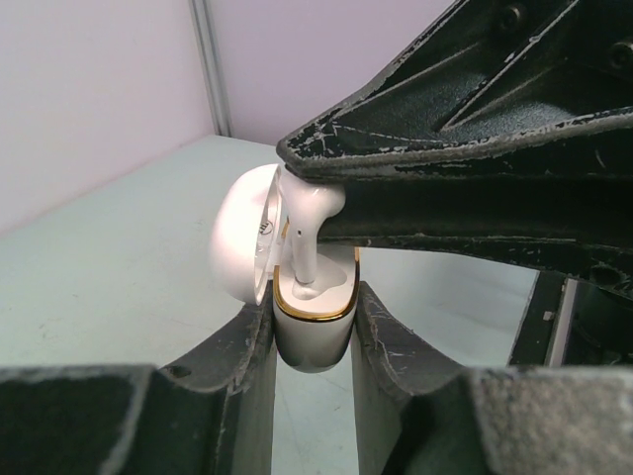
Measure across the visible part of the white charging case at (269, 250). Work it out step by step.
True size ~ 4.7 cm
Opposite edges: (224, 201), (349, 335)
Apparent size = sqrt((349 - 224)**2 + (335 - 201)**2) = 183 px
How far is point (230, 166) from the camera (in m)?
0.79
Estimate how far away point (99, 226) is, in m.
0.64
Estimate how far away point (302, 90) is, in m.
0.81
